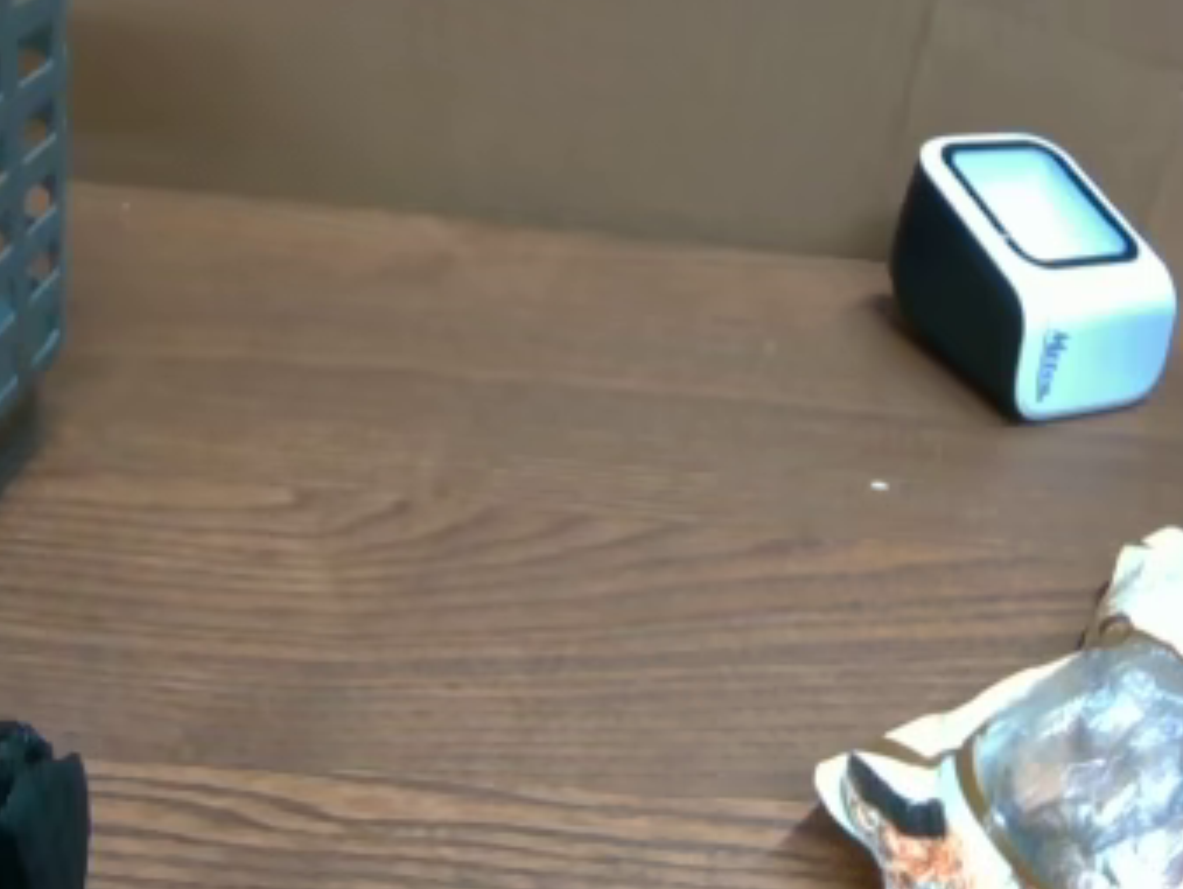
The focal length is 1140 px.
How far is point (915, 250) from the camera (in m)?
0.53
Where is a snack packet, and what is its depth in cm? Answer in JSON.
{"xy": [1020, 806], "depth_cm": 28.3}
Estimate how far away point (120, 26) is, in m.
0.58
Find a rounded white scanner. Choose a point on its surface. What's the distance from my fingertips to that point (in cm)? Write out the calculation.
Where the fingertips would meet: at (597, 791), depth ≈ 9.5 cm
Rounded white scanner: at (1030, 278), depth ≈ 47.3 cm
Ahead = object depth - fingertip depth = 47.3 - 9.5 = 37.8 cm
Right of the fingertips ≈ 17.7 cm
Down from the fingertips ≈ -8.0 cm
Total distance = √(ahead² + right² + down²) = √(37.8² + 17.7² + (-8.0)²) = 42.5 cm
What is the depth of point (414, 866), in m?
0.28
